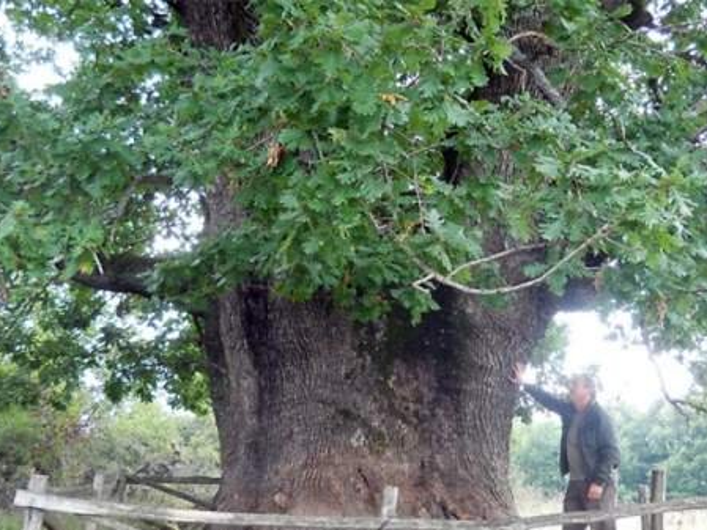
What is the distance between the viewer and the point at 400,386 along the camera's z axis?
20.8ft

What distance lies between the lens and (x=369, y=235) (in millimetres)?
4691

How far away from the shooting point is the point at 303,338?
6.39 metres

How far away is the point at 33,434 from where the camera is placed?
482 inches

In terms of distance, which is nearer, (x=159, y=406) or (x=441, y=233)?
(x=441, y=233)

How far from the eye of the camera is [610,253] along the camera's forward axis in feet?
16.3

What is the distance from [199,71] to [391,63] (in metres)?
2.31

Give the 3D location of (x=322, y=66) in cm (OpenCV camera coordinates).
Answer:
(-12, -77, 340)

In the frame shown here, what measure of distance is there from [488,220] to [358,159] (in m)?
1.48

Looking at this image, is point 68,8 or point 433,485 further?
point 68,8

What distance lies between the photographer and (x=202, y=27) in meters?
6.61

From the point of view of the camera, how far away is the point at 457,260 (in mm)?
5022

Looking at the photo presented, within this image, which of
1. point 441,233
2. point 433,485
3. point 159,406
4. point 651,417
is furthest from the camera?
point 651,417

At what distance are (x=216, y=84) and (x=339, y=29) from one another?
1.30 metres

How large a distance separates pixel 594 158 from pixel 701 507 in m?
3.13

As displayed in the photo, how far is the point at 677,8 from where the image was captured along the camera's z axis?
6944 millimetres

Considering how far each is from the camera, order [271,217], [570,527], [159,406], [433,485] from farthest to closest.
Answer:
[159,406] → [570,527] → [433,485] → [271,217]

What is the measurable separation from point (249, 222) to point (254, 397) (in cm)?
159

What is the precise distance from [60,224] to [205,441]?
12.8 metres

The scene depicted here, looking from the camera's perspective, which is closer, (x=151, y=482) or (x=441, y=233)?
(x=441, y=233)

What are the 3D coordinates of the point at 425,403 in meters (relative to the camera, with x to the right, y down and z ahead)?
(0.52, 1.00, 6.33)

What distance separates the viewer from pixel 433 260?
475 centimetres

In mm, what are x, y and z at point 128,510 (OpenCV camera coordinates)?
(-1276, 1392, 4978)
